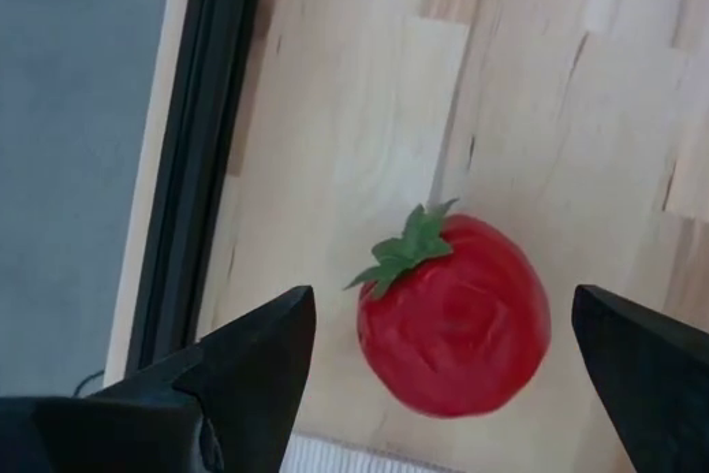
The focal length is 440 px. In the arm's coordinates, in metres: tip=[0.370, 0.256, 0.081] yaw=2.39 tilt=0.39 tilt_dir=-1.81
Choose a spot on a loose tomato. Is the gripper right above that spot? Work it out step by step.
Loose tomato: at (454, 316)
Where the gripper would land: (452, 295)
Gap right in the image: about 0.000 m
Gap up in the image: about -0.006 m
Image right, in the arm's axes = (cos(yaw), sin(yaw)) = (cos(2.39), sin(2.39)) = (-0.731, 0.683)
Image up, in the arm's axes = (-sin(yaw), cos(yaw)) = (-0.683, -0.731)
Move = gap right * image right + gap up * image up = 0.000 * (-0.731, 0.683) + (-0.006) * (-0.683, -0.731) = (0.004, 0.004) m
Goal = tip + move = (0.370, 0.256) + (0.004, 0.004) = (0.374, 0.260) m
Distance to move = sqrt(0.004^2 + 0.004^2) = 0.006 m
Lined up (within 0.02 m)? 0.006 < 0.02, so yes
